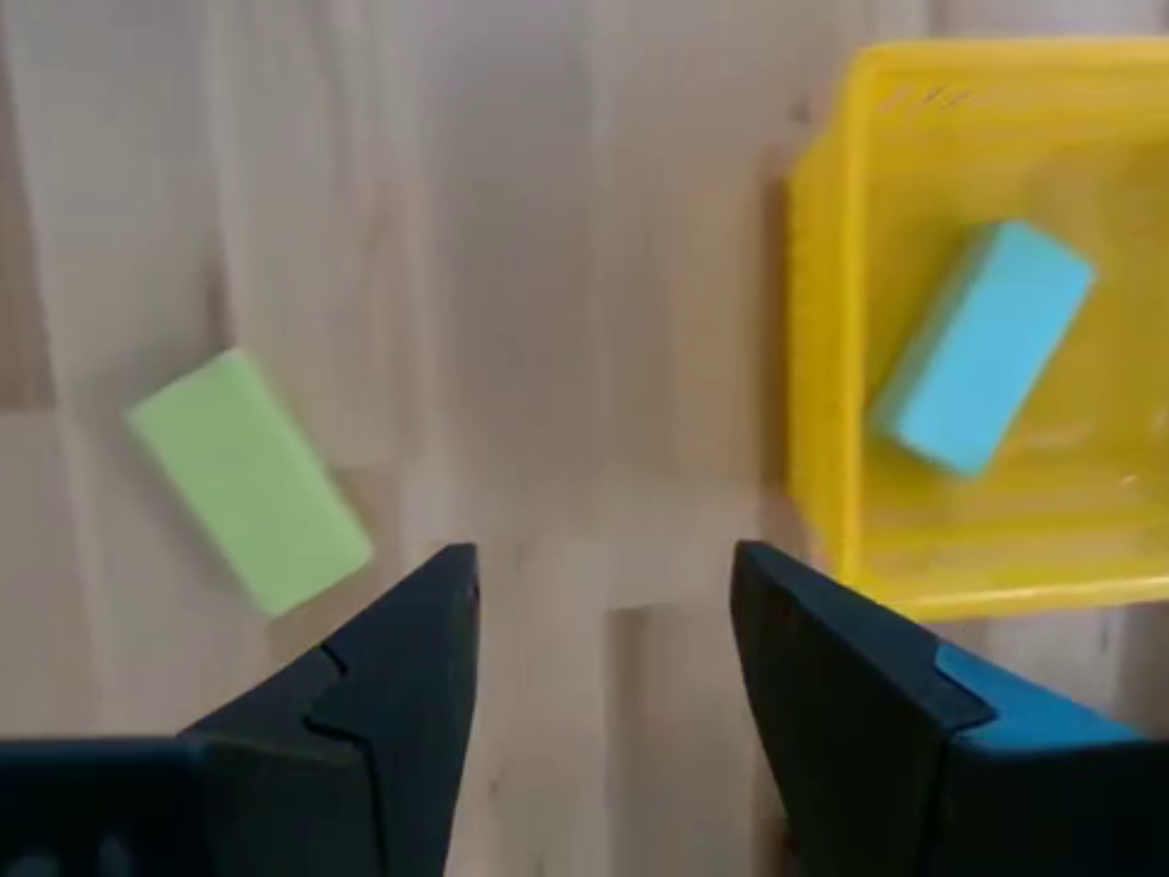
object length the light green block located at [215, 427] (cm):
6.1
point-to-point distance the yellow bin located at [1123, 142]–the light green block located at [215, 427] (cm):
24.5
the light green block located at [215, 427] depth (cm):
18.6
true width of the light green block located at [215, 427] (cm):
3.1
